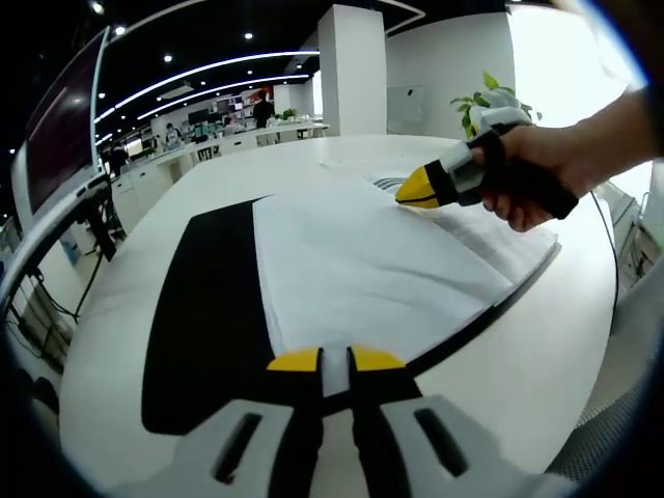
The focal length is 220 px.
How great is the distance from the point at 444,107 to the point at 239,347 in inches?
128.53

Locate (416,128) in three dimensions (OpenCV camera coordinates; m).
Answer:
(1.261, -1.849, 2.811)

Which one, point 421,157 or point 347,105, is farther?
point 347,105

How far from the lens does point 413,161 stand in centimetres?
51.5

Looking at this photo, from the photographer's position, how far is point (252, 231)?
0.251m

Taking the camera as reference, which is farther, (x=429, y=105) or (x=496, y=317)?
(x=429, y=105)

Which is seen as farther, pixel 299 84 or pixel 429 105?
pixel 299 84

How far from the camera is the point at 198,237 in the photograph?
251 millimetres

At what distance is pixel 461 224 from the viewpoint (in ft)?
0.722

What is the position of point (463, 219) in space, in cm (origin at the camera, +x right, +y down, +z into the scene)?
(15.6, -3.6, 23.0)

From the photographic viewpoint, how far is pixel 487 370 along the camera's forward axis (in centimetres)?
9.8

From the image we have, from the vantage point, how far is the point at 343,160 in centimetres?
52.3

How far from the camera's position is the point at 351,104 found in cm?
238.6

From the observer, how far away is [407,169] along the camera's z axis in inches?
17.62

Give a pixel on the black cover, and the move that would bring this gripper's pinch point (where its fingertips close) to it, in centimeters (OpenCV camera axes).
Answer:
[198,312], offset (-11.6, -0.5, 3.5)

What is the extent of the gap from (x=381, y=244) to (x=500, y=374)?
15.3 cm

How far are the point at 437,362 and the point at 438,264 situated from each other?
0.288ft

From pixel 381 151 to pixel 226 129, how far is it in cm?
370.6
